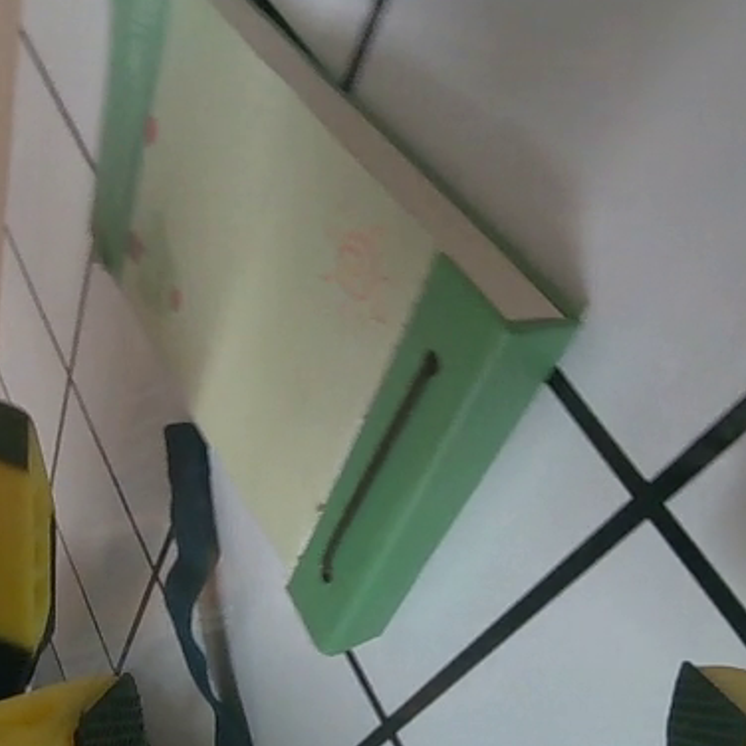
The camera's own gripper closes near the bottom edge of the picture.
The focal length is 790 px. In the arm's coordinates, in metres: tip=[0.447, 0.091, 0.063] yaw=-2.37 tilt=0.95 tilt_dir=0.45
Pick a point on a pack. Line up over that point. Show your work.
Pack: at (290, 276)
Spot straight below the gripper: (653, 600)
Offset right in the picture ≈ -0.070 m
Offset up in the picture ≈ 0.050 m
Picture right, in the arm's axes = (cos(yaw), sin(yaw)) = (cos(-2.37), sin(-2.37)) = (-0.717, -0.697)
Picture up, in the arm's axes = (-sin(yaw), cos(yaw)) = (0.697, -0.717)
Move = offset right · picture right + offset up · picture up = -0.070 · (-0.717, -0.697) + 0.050 · (0.697, -0.717) = (0.085, 0.013) m
Target = tip + move = (0.447, 0.091) + (0.085, 0.013) = (0.532, 0.104) m
Distance to move = √(0.085² + 0.013²) = 0.086 m
Lined up before the move (within 0.02 m)? 0.086 ≥ 0.02, so no
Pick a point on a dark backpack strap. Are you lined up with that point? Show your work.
Dark backpack strap: at (191, 522)
Spot straight below the gripper: (653, 600)
Offset right in the picture ≈ -0.158 m
Offset up in the picture ≈ -0.026 m (as if seen from straight overhead; perspective puts the point's pixel above the landing spot)
Picture right, in the arm's axes = (cos(yaw), sin(yaw)) = (cos(-2.37), sin(-2.37)) = (-0.717, -0.697)
Picture up, in the arm's axes = (-sin(yaw), cos(yaw)) = (0.697, -0.717)
Move = offset right · picture right + offset up · picture up = -0.158 · (-0.717, -0.697) + (-0.026) · (0.697, -0.717) = (0.095, 0.129) m
Target = tip + move = (0.447, 0.091) + (0.095, 0.129) = (0.542, 0.220) m
Distance to move = √(0.095² + 0.129²) = 0.160 m
Lined up (within 0.02 m)? 0.160 ≥ 0.02, so no
